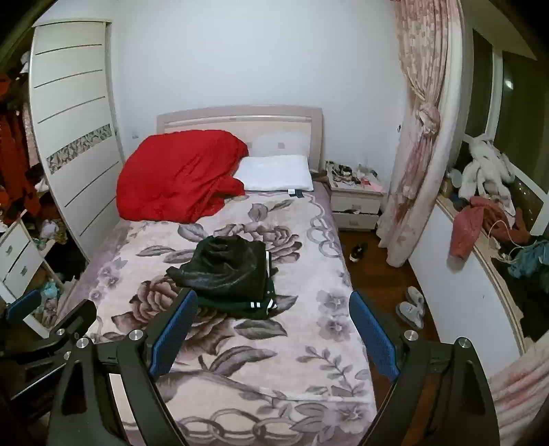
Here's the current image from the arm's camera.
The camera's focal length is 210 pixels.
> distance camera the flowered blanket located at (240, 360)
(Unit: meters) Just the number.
0.790
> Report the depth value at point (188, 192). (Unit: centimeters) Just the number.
149.8
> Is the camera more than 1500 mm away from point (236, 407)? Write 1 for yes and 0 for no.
0
